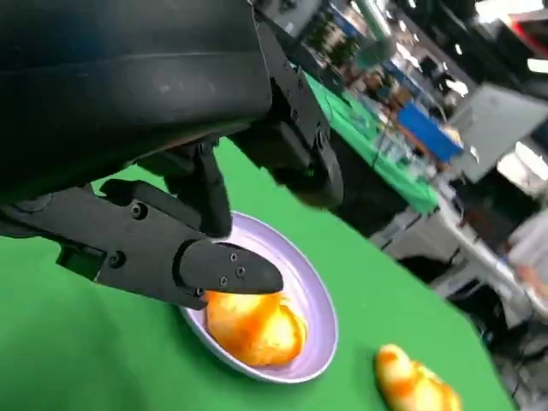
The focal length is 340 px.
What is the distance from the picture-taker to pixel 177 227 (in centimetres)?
11.2

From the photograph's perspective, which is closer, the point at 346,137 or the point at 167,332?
the point at 167,332

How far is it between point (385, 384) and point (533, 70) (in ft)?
17.135

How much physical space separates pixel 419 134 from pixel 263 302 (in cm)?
108.5

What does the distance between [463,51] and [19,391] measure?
17.184ft

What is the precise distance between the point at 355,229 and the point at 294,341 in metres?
0.943

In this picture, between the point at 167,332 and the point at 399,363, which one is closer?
the point at 167,332

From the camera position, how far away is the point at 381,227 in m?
1.177

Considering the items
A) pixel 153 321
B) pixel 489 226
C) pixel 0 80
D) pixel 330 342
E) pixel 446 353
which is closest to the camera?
pixel 0 80

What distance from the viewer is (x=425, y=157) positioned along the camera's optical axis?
1.195 metres

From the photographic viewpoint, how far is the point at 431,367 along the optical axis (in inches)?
18.80

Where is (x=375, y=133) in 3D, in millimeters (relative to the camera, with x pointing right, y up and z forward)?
(350, 268, 1219)

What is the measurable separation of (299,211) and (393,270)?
0.237 m

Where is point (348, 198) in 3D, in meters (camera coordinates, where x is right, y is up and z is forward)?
(0.236, 0.029, 1.146)

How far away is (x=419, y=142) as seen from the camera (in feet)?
3.918

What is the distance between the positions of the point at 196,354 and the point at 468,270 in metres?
1.391

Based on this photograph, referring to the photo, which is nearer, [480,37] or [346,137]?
[346,137]

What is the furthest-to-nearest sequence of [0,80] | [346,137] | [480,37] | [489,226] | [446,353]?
[480,37] → [489,226] → [346,137] → [446,353] → [0,80]

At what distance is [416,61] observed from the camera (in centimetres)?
443.4

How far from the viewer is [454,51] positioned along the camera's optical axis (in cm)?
429.7

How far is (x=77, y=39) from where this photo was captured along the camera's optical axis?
2.14 inches

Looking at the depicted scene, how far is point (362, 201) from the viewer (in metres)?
1.143

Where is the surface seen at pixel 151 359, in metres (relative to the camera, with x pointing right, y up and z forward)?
(-0.090, -0.109, 0.239)
